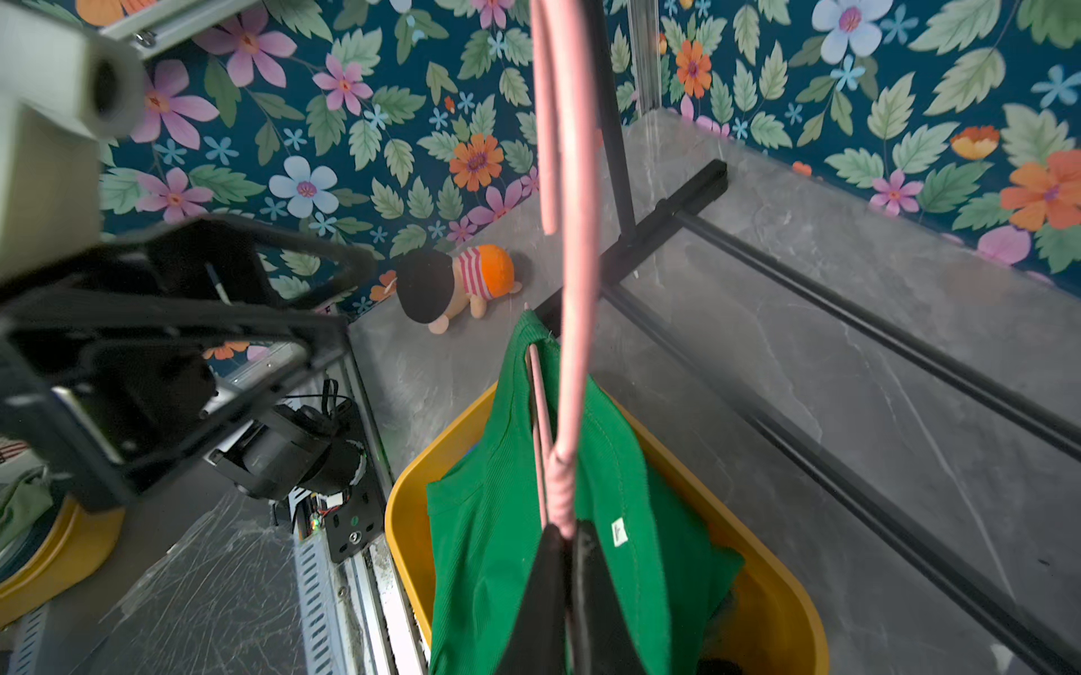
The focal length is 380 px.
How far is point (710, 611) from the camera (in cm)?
27.6
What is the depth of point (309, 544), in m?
0.467
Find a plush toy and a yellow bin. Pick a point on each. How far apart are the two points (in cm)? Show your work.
Plush toy: at (441, 282), depth ≈ 56.2 cm
Yellow bin: at (774, 636), depth ≈ 29.6 cm
Difference in the image plane ≈ 44.9 cm
Depth difference = 56.2 - 29.6 = 26.6 cm
Straight-line distance = √(difference in the image plane² + depth difference²) = √(44.9² + 26.6²) = 52.2 cm
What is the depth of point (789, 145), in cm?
59.3
